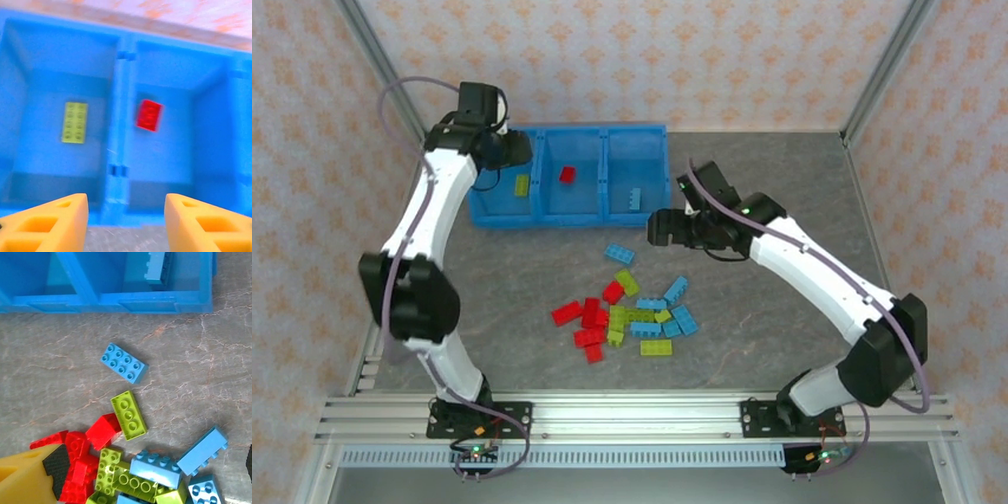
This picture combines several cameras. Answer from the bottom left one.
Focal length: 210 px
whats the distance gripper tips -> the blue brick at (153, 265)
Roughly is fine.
25 cm
